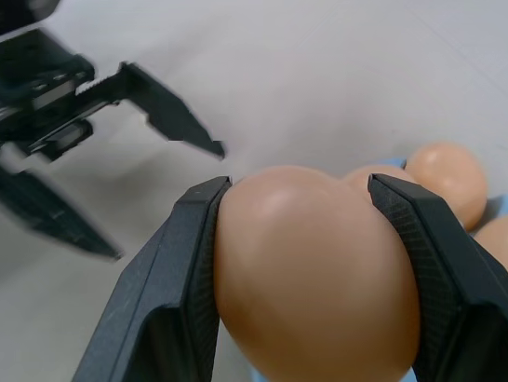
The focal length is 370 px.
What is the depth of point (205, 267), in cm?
6.8
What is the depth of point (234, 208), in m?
0.078
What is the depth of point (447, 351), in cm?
6.1
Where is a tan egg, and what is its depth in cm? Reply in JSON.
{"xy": [317, 293], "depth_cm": 6.5}
